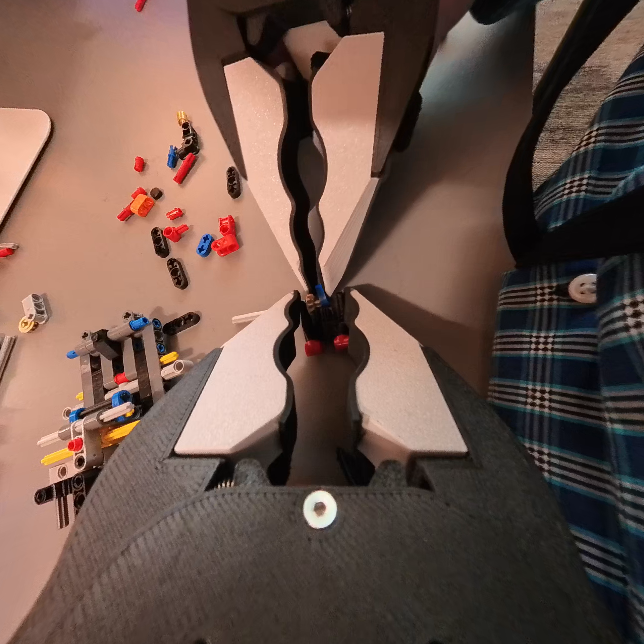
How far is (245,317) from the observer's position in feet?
0.527

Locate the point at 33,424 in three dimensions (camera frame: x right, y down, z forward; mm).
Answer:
(-185, 66, 174)

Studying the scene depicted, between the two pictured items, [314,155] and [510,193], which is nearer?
[510,193]

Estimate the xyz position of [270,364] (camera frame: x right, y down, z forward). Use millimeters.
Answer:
(-16, 14, 87)

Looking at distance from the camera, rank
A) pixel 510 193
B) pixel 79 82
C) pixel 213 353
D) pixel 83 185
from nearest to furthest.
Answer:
pixel 213 353, pixel 510 193, pixel 83 185, pixel 79 82

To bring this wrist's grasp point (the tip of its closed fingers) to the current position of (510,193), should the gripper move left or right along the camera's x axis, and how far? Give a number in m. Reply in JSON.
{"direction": "right", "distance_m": 0.093}

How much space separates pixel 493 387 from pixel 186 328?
0.167 meters

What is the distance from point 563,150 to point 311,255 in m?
1.147

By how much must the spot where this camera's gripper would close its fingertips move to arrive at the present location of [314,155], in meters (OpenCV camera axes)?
(-0.005, -0.096, 0.029)

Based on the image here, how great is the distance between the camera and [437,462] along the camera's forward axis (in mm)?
61

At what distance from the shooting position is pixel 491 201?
151mm

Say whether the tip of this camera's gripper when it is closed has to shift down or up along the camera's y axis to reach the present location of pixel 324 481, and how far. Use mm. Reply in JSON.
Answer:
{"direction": "down", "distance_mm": 95}

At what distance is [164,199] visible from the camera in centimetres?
19.8

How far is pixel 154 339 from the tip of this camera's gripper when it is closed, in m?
0.101

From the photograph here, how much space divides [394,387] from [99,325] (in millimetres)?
201

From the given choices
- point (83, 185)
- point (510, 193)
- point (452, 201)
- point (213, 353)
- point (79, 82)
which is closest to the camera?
point (213, 353)

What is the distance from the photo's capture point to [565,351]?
0.305 feet

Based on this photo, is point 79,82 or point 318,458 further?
point 79,82

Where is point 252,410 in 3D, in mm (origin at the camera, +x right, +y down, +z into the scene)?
(-19, 24, 72)

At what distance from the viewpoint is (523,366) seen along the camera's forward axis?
0.103m

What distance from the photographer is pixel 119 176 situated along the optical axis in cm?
21.2

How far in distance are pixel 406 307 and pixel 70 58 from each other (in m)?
0.398

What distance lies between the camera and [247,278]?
0.169 meters

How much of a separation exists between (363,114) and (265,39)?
46 mm

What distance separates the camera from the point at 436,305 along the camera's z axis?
14.4 centimetres

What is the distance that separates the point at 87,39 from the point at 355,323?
0.402 metres
